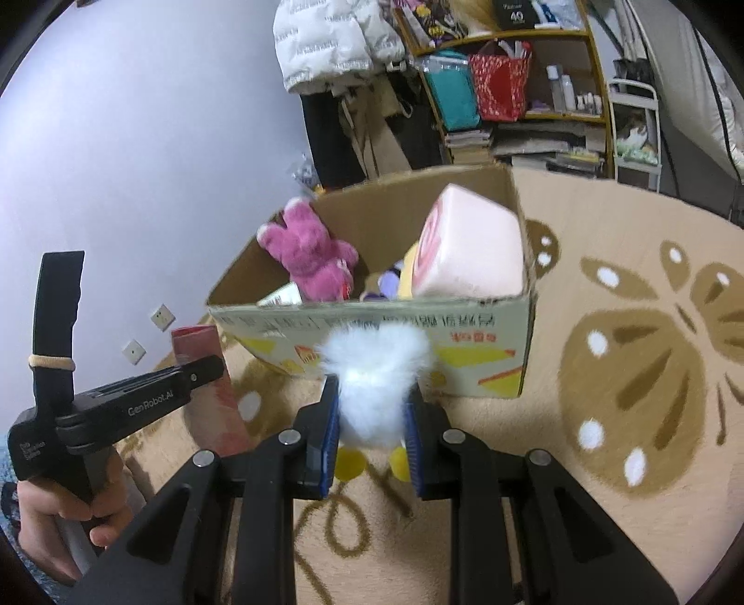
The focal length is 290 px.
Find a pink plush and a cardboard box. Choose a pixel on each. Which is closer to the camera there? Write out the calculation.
Pink plush: at (319, 263), depth ≈ 26.8 cm
Cardboard box: at (479, 339), depth ≈ 14.1 cm
Compare the depths: 14.1 < 26.8
Closer to the camera: cardboard box
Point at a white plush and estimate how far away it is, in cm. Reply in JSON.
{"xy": [378, 364], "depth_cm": 10.4}
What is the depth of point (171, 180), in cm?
84.7
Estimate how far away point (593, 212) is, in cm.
28.1
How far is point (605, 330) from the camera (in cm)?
18.0
